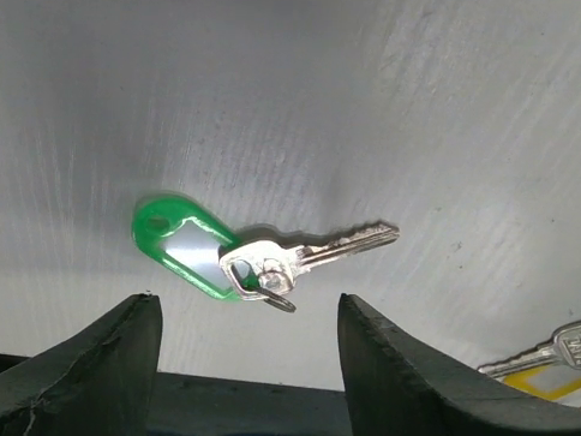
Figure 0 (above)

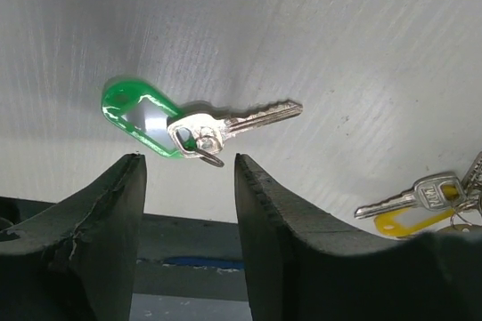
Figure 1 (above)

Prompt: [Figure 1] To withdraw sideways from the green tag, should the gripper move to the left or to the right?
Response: right

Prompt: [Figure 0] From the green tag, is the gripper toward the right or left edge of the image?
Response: right

